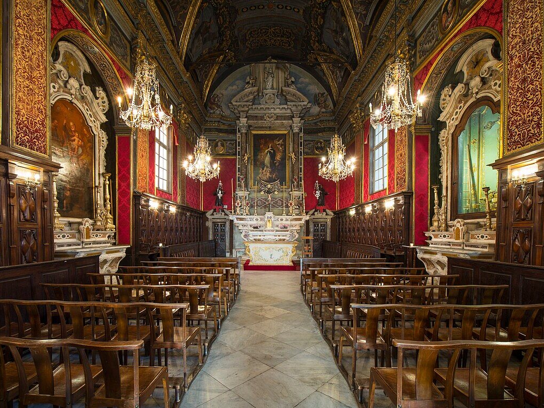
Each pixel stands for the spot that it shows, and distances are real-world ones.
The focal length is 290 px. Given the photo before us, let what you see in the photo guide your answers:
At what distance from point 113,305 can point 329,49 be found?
15146 mm

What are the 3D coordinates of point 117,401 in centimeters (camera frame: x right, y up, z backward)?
(-103, -131, -194)

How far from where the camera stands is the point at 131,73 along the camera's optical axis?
9.02m

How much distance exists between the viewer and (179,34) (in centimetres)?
1186

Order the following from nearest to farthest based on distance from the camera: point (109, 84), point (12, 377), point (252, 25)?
point (12, 377)
point (109, 84)
point (252, 25)

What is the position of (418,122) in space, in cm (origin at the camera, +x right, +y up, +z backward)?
(429, 238, -865)

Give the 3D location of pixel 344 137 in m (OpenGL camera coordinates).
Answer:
(3.99, 3.67, -16.31)

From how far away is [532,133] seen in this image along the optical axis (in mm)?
4813

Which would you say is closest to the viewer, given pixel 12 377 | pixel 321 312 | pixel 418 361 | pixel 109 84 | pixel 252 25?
pixel 418 361

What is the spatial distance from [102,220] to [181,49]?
26.3ft

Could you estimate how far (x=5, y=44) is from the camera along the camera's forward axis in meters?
4.65

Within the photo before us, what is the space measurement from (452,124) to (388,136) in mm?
2509

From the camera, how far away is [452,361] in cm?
187

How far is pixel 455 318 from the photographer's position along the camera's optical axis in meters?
3.49

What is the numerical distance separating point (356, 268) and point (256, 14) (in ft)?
45.8

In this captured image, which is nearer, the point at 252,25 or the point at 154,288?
the point at 154,288

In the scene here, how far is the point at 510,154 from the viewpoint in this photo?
512 cm

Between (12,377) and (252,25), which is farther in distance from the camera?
(252,25)

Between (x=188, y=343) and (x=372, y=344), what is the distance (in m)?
1.95

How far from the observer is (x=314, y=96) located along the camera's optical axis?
18.1 m

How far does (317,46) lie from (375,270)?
42.3 ft

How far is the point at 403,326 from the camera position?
298cm

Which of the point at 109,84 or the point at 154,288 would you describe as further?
the point at 109,84
